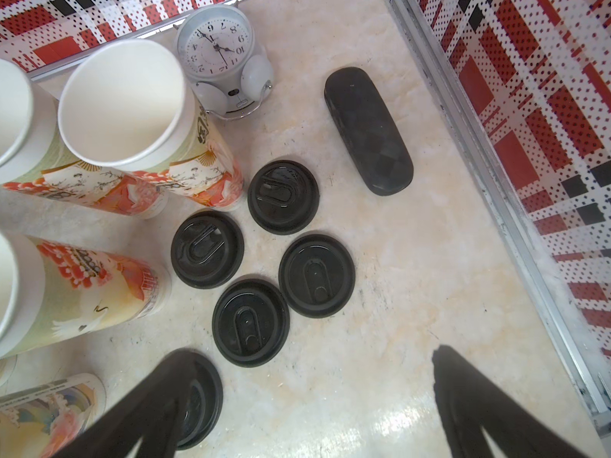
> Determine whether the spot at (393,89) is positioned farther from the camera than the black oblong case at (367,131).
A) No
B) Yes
B) Yes
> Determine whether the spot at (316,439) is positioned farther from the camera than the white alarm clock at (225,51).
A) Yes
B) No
B) No
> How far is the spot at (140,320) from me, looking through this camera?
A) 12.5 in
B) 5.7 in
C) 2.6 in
A) 12.5 in
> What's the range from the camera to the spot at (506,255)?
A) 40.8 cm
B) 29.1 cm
B) 29.1 cm
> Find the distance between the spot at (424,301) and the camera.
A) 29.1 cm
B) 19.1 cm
A) 29.1 cm
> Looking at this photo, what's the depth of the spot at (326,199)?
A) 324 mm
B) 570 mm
A) 324 mm
